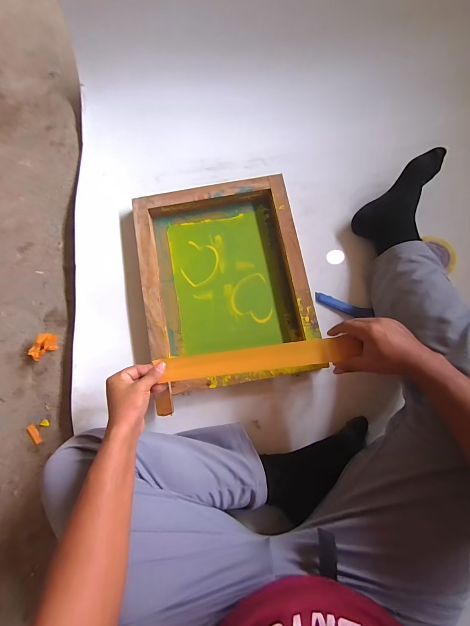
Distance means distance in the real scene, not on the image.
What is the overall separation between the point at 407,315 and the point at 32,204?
95.0 centimetres

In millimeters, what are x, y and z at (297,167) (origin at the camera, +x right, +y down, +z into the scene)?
(166, -387, 758)

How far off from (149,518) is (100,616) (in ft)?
0.477

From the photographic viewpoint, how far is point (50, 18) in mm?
900

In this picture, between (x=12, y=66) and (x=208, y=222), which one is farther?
(x=12, y=66)

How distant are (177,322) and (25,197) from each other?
1.806 feet

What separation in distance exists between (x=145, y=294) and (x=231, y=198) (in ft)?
1.022

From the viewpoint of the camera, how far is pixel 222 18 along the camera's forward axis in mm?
789

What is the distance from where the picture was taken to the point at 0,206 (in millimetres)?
758

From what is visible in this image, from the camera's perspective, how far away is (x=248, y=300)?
2.235 ft

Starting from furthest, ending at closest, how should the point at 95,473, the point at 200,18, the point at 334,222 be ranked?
the point at 200,18 > the point at 334,222 > the point at 95,473

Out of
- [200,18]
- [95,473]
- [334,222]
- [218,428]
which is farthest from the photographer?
[200,18]

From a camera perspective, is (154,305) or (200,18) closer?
(154,305)

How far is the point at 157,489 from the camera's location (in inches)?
19.45

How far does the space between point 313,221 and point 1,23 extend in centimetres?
113.8

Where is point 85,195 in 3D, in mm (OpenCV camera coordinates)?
(-378, -297, 720)

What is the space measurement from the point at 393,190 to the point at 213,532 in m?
0.789

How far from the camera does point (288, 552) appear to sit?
455 millimetres

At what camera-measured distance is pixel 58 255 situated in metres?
0.747

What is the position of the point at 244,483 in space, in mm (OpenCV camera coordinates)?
(19, 323, 541)

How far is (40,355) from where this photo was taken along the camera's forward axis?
65.6cm

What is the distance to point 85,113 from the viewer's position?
78.4cm
